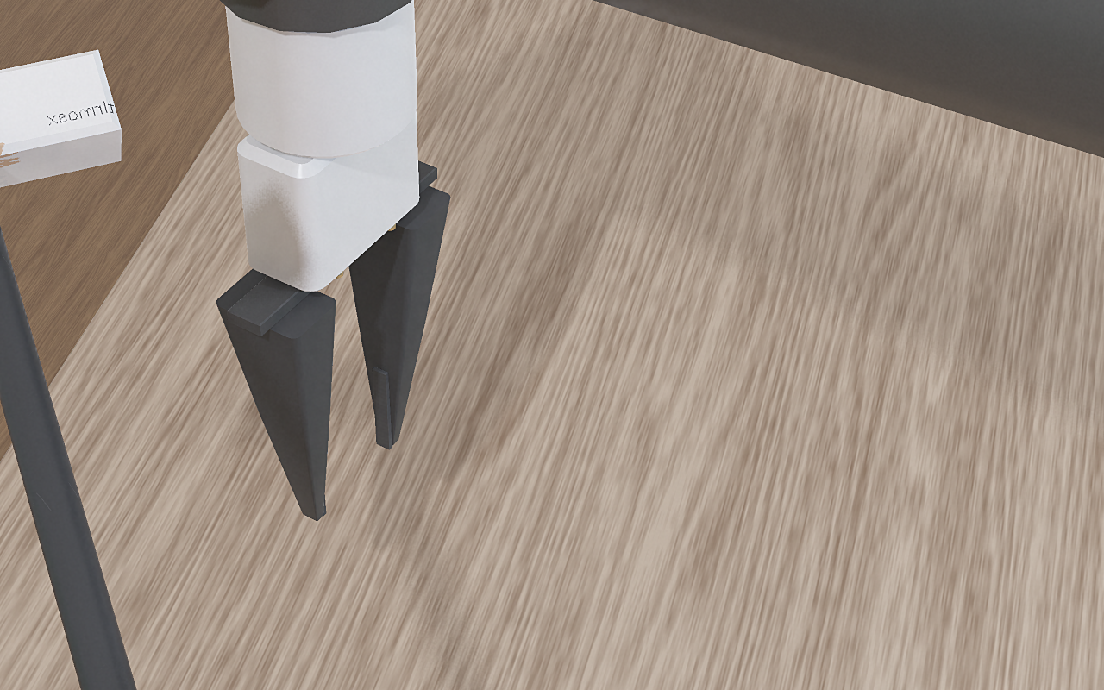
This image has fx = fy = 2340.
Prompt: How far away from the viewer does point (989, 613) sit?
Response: about 1.043m

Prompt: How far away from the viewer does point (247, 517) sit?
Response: about 1.108m

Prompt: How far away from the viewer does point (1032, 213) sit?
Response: about 1.287m

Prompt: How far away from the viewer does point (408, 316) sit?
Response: about 0.939m

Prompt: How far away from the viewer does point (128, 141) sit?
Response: about 2.714m

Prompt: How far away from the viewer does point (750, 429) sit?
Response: about 1.148m

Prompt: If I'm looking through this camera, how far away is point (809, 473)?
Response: about 1.121m

